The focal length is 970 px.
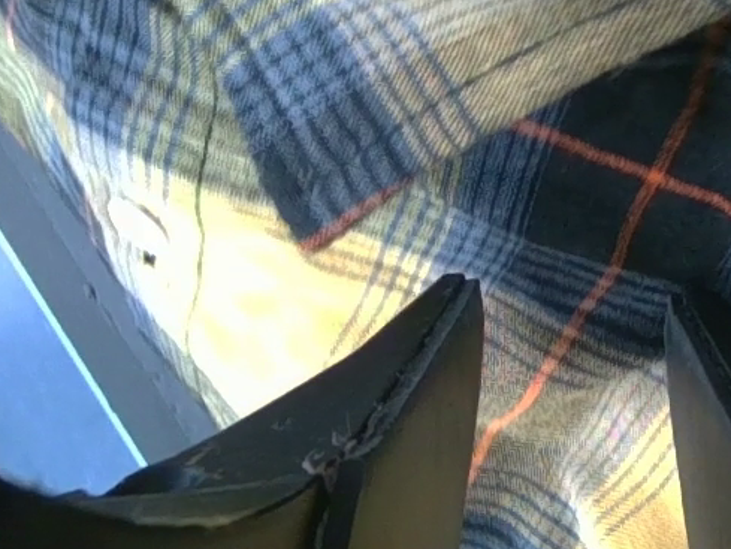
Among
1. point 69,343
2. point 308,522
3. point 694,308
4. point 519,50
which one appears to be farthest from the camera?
point 69,343

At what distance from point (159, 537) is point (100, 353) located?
1.114ft

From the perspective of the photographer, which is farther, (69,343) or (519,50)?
(69,343)

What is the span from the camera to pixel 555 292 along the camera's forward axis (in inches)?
5.49

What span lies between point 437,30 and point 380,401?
0.038 meters

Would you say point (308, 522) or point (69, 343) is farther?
point (69, 343)

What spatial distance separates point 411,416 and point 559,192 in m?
0.042

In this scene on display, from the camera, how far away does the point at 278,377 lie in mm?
186

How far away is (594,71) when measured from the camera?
97 mm

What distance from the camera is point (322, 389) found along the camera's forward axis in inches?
4.05

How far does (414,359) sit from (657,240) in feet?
0.123

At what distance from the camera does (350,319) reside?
16.6 centimetres

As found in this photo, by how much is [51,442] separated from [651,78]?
42.7 cm

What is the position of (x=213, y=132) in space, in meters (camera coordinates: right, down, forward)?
(-0.022, -0.021, 0.151)

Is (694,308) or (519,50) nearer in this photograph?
(519,50)

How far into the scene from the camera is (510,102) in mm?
104

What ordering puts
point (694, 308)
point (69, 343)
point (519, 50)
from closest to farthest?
point (519, 50) < point (694, 308) < point (69, 343)

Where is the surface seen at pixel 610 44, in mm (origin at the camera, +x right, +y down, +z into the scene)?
(25, -23, 93)

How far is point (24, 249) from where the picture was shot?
39.1 cm

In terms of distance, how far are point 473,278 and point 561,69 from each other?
52 millimetres

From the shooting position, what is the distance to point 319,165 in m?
0.117

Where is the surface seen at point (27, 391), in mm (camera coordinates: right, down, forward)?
(-146, 51, 479)

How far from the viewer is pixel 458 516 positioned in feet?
0.443
